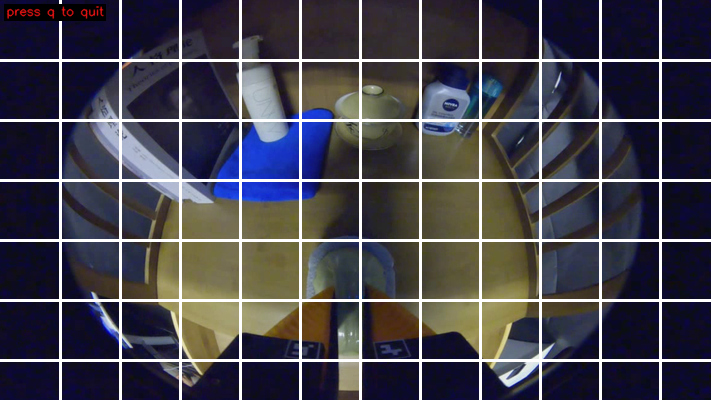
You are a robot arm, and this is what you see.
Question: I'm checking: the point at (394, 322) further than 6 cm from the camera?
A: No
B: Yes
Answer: B

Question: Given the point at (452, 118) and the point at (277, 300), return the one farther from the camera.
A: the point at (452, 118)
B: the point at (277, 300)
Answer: A

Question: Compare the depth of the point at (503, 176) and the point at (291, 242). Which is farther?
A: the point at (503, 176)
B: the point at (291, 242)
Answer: A

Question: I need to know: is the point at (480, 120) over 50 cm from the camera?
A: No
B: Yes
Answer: A

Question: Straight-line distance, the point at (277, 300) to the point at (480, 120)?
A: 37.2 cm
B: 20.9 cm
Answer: A

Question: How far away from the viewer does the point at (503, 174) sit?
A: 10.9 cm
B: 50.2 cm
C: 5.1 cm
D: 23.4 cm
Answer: D

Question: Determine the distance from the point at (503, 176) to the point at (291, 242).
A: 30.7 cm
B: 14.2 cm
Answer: A

